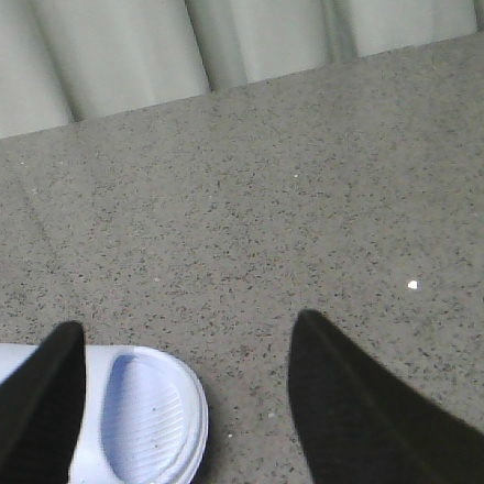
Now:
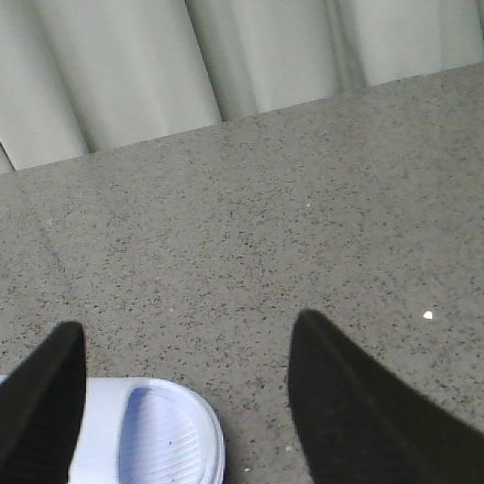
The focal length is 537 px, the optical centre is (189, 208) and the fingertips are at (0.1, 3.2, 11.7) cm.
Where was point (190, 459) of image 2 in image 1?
[173, 425]
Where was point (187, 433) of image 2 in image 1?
[171, 400]
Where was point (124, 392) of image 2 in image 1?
[109, 359]
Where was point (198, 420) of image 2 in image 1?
[182, 387]
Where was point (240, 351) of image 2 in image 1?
[225, 320]
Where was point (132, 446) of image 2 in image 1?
[115, 412]
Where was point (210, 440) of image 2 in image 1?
[194, 407]
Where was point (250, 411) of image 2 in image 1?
[234, 379]
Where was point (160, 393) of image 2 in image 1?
[144, 360]
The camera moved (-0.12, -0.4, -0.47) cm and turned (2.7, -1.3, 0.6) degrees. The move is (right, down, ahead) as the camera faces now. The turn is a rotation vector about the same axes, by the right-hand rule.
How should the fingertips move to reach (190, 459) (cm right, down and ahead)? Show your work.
Match in image 1: (173, 425)
Lens distortion: small
Corrected for the turn = (173, 425) rotated by (-2.7, 1.3, -0.6) degrees = (187, 455)
Parallax in y = 455 - 459 = -4 px, too small to triangulate
Depth: about 27.1 cm
Right of the camera = (x - centre x) * depth / focal length = (190 - 189) * 27.1 / 537 = 0.1 cm
Down from the camera = (y - centre y) * depth / focal length = (459 - 208) * 27.1 / 537 = 12.7 cm
From the fingertips = (right, down, depth) - fingertips = (0.1, 12.7, 27.1) - (0.1, 3.2, 11.7) = (0.0, 9.5, 15.4) cm
Would closing now pinch that exact spot? no
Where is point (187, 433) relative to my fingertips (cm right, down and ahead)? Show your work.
Match in image 1: (171, 400)
Lens distortion: small
Corrected for the turn = (171, 400) rotated by (-2.7, 1.3, -0.6) degrees = (185, 429)
Parallax in y = 429 - 433 = -4 px, too small to triangulate
Depth: about 28.4 cm
Right of the camera = (x - centre x) * depth / focal length = (187 - 189) * 28.4 / 537 = -0.1 cm
Down from the camera = (y - centre y) * depth / focal length = (433 - 208) * 28.4 / 537 = 11.9 cm
From the fingertips = (right, down, depth) - fingertips = (-0.1, 11.9, 28.4) - (0.1, 3.2, 11.7) = (-0.2, 8.7, 16.7) cm
Would closing now pinch that exact spot? no
